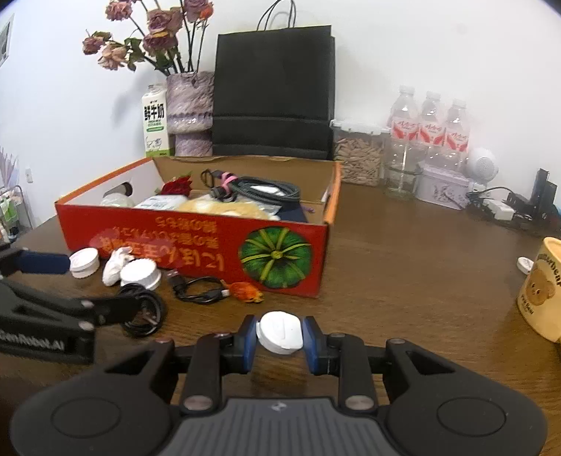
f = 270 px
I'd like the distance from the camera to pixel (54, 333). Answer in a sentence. Along the camera's viewing axis, pixel (54, 333) is 8.3 cm out.
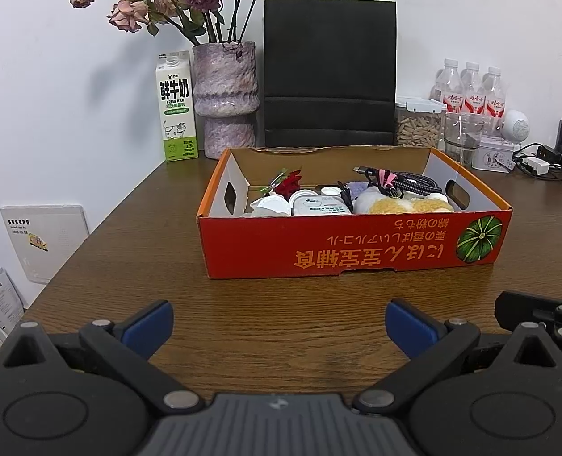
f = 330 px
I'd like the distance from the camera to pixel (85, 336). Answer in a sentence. Along the camera's viewing axis, pixel (85, 336) is 8.1 cm out.
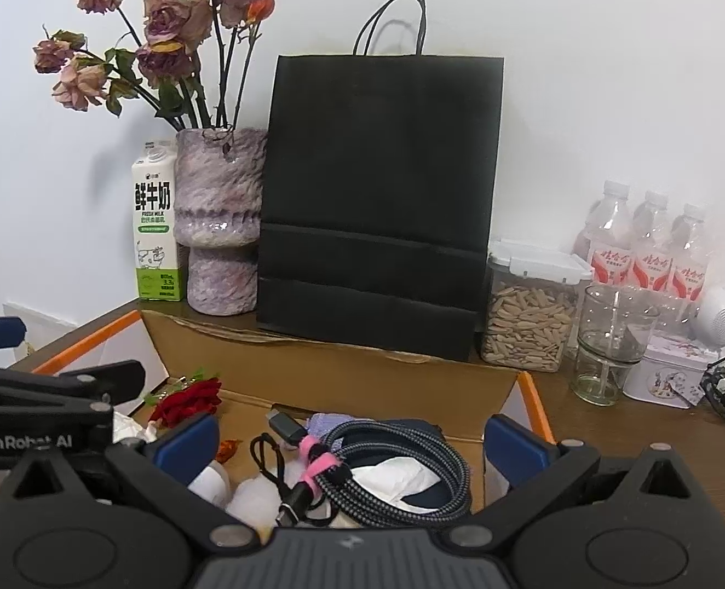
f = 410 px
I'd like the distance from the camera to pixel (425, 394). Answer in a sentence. Along the camera's viewing axis, pixel (425, 394) is 29.9 cm out.
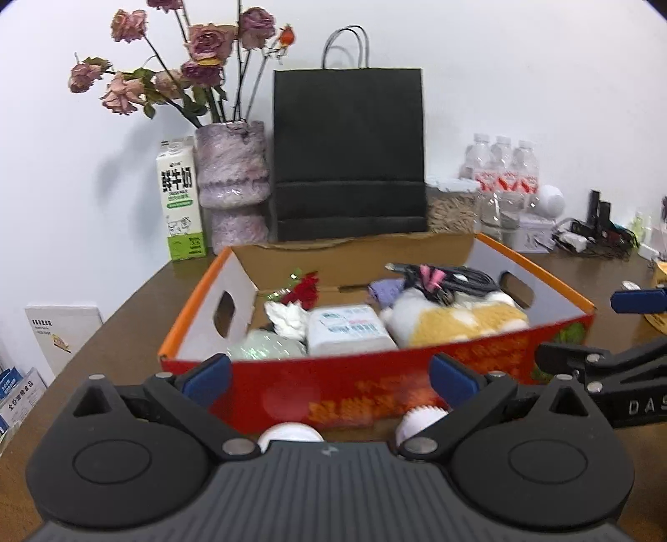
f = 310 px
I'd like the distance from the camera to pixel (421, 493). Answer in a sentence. Along the camera's viewing axis, pixel (421, 493) is 4.5 cm out.
